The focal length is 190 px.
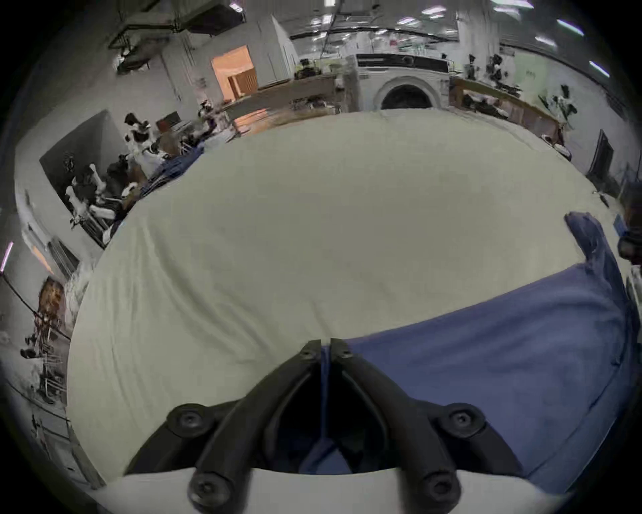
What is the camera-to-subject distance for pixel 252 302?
0.172 meters

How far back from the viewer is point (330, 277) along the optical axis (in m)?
0.175

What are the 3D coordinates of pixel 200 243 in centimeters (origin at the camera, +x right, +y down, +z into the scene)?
(-17.7, -2.1, 24.3)

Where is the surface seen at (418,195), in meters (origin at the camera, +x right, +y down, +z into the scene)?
(0.127, -0.081, 0.222)

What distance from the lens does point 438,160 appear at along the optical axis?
0.892ft

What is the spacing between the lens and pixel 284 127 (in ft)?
1.918

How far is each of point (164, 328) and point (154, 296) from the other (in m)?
0.064

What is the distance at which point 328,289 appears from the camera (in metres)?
0.168

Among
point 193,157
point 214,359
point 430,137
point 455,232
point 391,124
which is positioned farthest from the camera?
point 193,157

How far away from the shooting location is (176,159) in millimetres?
599

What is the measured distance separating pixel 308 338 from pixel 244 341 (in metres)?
0.059

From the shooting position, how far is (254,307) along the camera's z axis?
0.554ft

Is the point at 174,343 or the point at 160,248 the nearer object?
the point at 174,343

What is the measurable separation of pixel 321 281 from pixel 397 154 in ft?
0.929

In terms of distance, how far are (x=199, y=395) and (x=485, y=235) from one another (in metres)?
0.342

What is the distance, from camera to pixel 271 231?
0.745 ft

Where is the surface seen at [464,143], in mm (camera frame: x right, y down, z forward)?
(338, -268, 311)

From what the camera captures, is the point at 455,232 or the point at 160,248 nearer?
the point at 455,232

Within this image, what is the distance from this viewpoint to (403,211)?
0.686 feet

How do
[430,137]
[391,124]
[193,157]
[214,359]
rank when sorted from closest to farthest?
1. [214,359]
2. [430,137]
3. [391,124]
4. [193,157]

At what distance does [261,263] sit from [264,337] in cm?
8.1

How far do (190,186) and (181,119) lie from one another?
5520mm

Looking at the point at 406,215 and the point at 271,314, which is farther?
the point at 406,215
